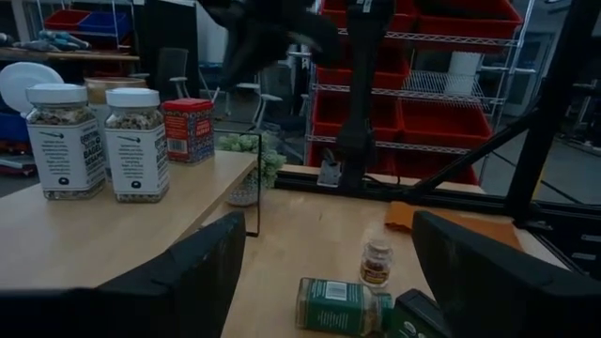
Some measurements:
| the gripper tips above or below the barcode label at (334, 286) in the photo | above |
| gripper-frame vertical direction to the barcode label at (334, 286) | down |
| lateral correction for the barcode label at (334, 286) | right |
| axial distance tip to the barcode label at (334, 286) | 19.1 centimetres |
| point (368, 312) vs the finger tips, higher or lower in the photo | lower |
